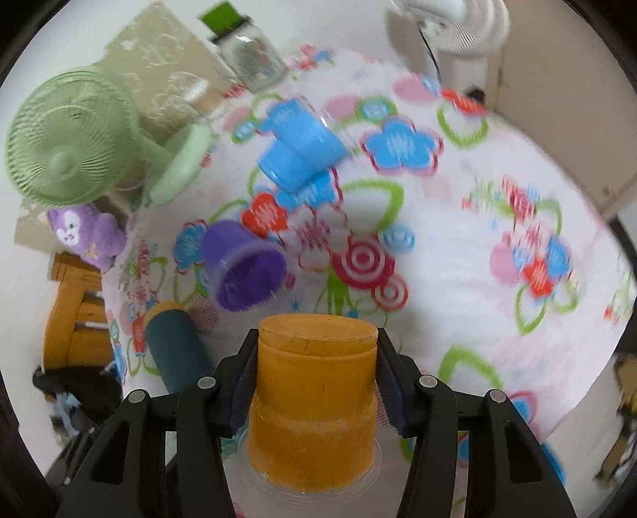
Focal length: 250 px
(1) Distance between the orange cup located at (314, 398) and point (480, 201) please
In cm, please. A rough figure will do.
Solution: 21
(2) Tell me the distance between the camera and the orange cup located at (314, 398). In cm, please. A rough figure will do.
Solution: 8
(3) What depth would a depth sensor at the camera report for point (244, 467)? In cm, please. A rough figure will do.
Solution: 21
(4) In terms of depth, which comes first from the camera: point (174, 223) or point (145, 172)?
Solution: point (174, 223)
